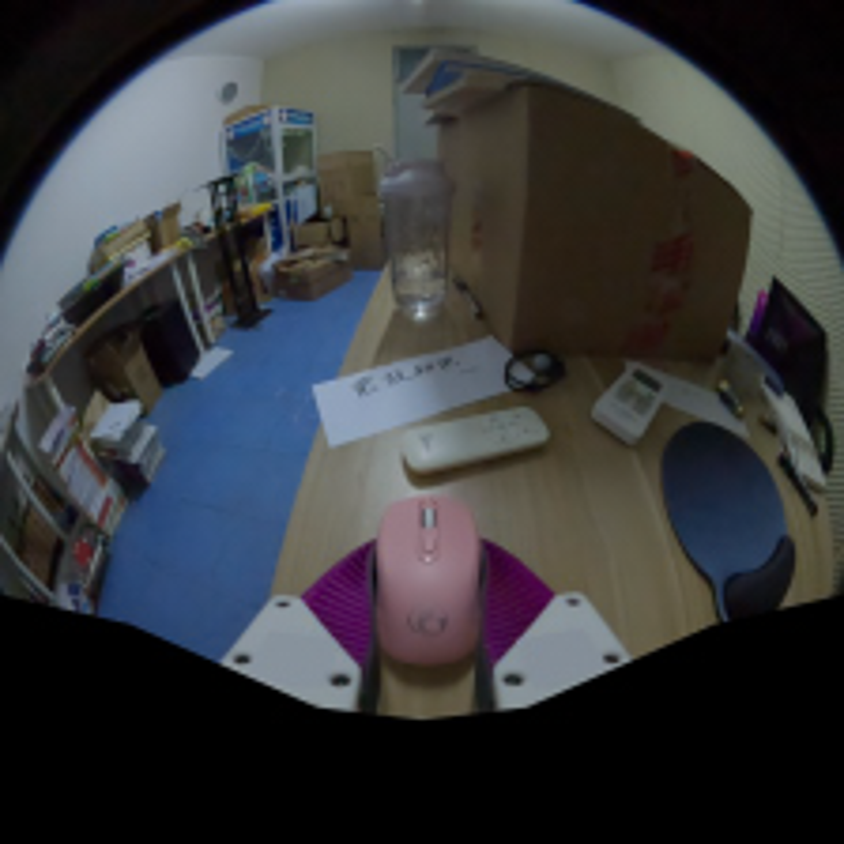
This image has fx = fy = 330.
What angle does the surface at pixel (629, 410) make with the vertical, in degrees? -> about 89 deg
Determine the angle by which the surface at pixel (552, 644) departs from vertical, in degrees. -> about 47 deg
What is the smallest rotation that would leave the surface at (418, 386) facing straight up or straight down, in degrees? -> about 1 deg
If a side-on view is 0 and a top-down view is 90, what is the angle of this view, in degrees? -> about 44 deg
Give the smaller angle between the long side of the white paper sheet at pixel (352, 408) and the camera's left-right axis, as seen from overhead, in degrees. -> about 25 deg
